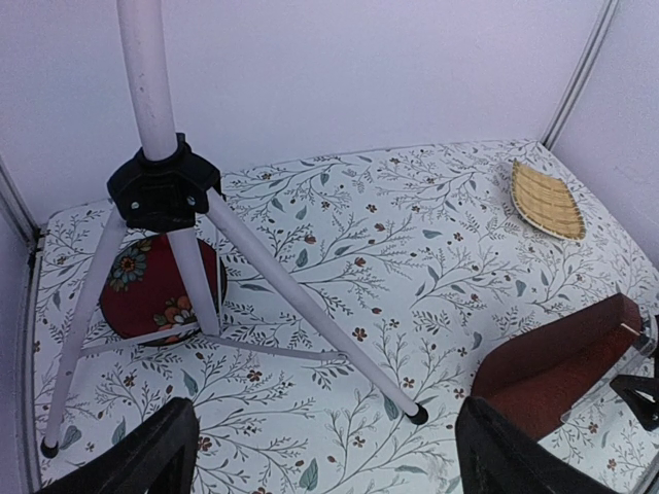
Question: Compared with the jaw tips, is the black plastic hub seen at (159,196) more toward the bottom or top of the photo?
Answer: The black plastic hub seen at (159,196) is closer to the top edge than the jaw tips.

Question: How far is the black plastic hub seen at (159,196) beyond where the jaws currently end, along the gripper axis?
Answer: 9.8 centimetres forward.

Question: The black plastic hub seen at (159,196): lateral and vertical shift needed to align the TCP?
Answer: Approximately 8.7 centimetres left and 3.7 centimetres up.

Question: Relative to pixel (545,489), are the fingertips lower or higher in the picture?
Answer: In the picture, the fingertips appear higher than pixel (545,489).

